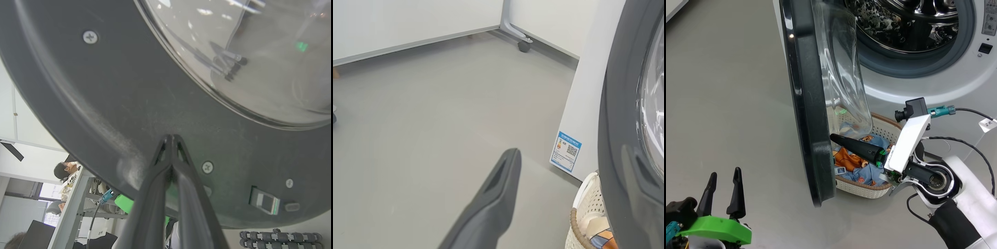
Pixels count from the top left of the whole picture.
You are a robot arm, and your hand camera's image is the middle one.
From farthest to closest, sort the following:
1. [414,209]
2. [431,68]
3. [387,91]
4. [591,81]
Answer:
[431,68] → [387,91] → [414,209] → [591,81]

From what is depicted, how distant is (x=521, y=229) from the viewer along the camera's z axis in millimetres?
574

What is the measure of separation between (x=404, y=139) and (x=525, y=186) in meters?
0.339

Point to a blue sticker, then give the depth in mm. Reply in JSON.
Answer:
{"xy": [566, 151], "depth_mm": 641}

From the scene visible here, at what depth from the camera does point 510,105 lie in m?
0.932

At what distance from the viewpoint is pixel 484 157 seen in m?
0.730

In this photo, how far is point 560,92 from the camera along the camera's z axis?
3.414 ft

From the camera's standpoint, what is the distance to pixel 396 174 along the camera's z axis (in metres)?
0.672

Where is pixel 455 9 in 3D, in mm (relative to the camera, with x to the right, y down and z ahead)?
(-160, -448, 1081)

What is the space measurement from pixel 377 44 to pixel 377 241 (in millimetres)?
634

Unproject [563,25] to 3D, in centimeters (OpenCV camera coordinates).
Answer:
(28.5, -44.2, 113.6)

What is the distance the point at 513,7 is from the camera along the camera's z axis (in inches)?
49.86

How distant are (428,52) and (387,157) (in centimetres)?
57.9

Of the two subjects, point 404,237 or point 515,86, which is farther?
point 515,86

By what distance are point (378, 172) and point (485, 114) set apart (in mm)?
335

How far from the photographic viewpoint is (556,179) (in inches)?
27.01

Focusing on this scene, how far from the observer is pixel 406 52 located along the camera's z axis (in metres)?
1.125

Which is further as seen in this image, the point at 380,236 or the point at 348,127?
the point at 348,127
